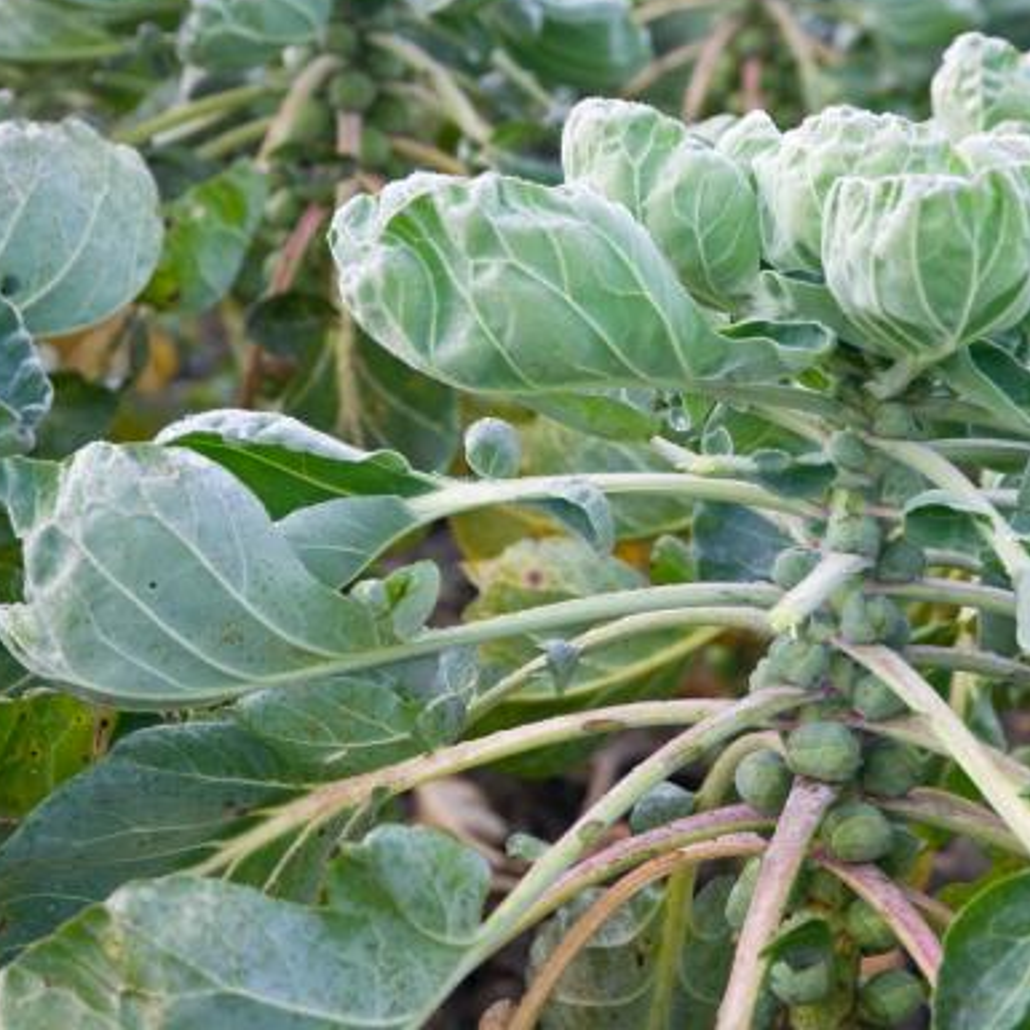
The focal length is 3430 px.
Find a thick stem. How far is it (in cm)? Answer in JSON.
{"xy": [988, 777], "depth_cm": 131.4}
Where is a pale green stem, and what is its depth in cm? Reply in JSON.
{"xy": [453, 766], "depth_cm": 142.6}
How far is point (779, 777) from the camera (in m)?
1.422
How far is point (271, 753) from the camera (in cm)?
142.9
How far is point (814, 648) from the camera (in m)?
1.413
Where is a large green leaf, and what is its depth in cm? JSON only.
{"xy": [212, 795], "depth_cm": 142.6}
